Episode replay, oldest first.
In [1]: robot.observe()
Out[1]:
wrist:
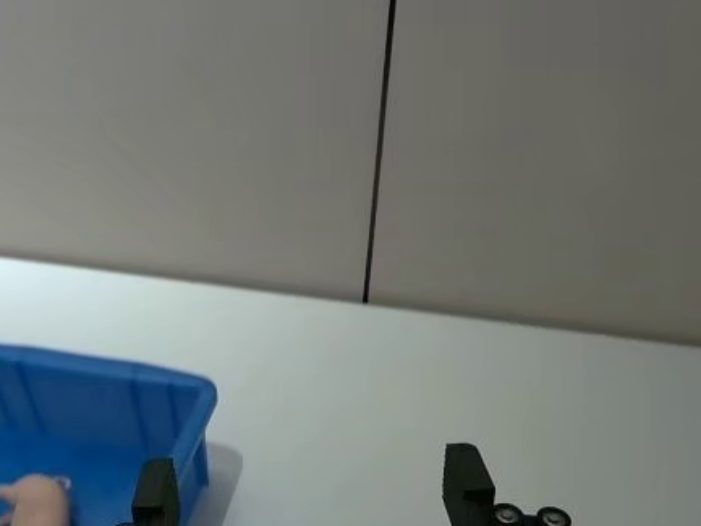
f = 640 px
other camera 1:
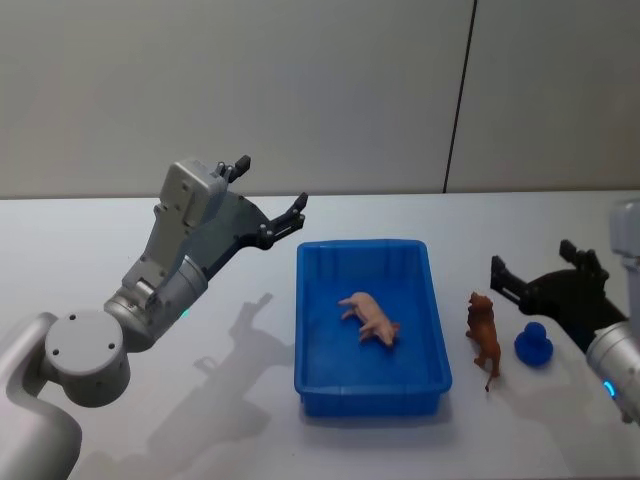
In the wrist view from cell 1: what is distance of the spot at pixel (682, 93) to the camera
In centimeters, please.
The estimated depth of the spot at pixel (682, 93) from the camera is 42.8 cm.

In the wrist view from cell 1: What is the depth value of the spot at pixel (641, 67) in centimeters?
The estimated depth of the spot at pixel (641, 67) from the camera is 42.4 cm.

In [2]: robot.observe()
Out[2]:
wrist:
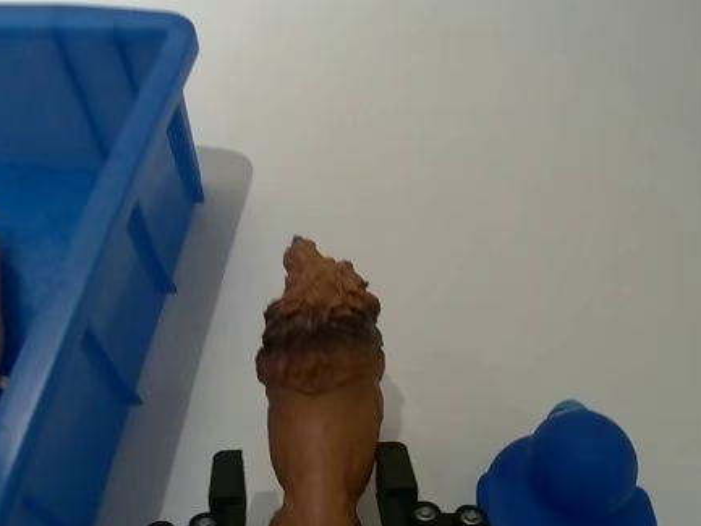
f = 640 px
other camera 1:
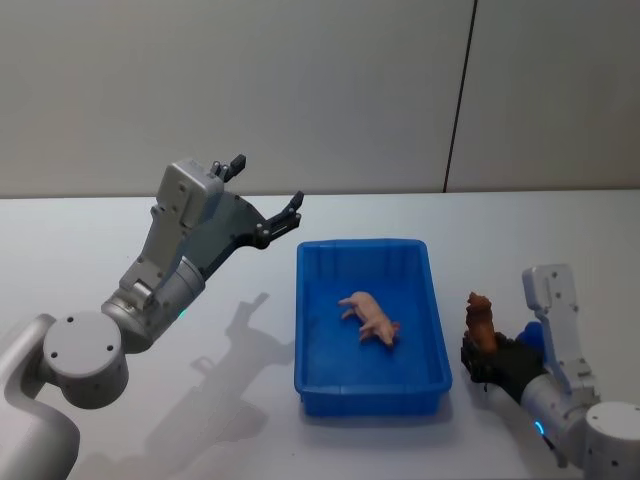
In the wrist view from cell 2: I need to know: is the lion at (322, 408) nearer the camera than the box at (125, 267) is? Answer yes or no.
Yes.

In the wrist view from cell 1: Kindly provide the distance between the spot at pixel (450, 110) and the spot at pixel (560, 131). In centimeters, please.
A string stretched from the spot at pixel (450, 110) to the spot at pixel (560, 131) would measure 7.5 cm.

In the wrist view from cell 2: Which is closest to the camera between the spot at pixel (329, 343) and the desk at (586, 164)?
Of the desk at (586, 164) and the spot at pixel (329, 343), the one nearer the lens is the spot at pixel (329, 343).

